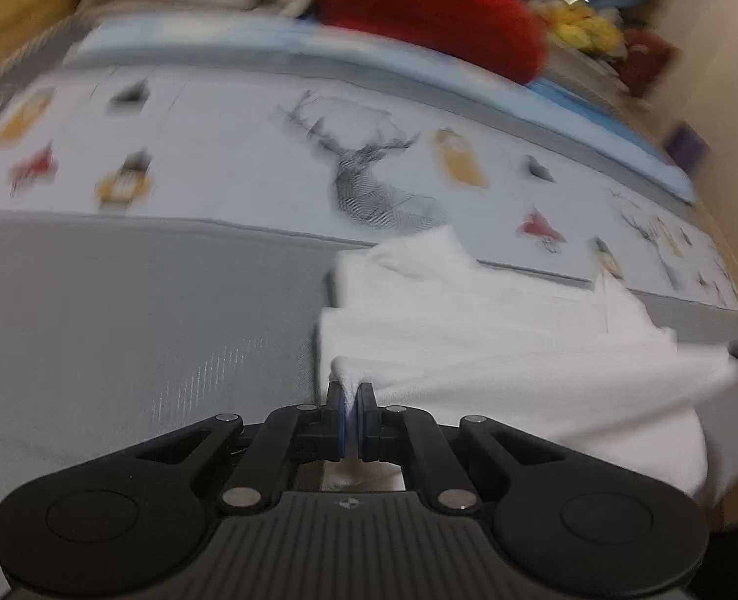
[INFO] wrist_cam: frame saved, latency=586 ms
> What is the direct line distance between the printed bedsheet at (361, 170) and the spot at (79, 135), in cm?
34.7 cm.
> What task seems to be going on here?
The gripper seems to be folding or straightening a white cloth.
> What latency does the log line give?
The log line gives a latency of 586 ms.
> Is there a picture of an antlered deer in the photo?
Yes, a deer with antlers is printed on the pale strip of fabric.
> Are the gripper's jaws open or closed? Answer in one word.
Closed
